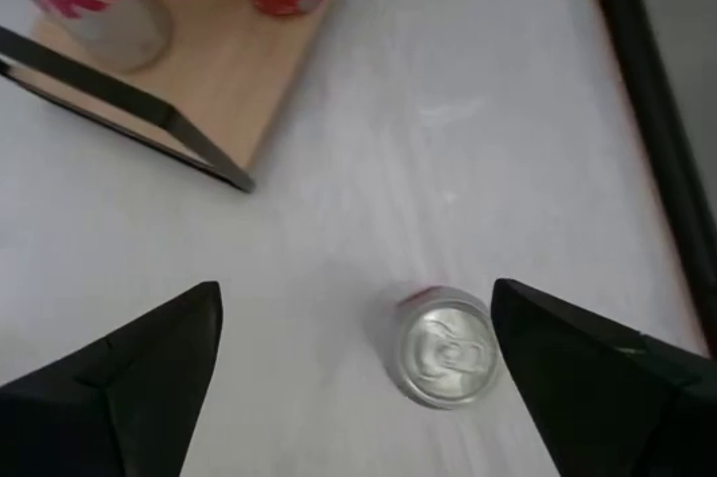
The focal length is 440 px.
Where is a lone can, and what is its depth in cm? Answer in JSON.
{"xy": [448, 346], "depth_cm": 22.1}
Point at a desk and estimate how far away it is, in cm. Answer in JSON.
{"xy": [331, 170], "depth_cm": 35.5}
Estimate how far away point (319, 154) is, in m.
0.357
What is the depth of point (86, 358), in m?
0.069
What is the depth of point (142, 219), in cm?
35.8
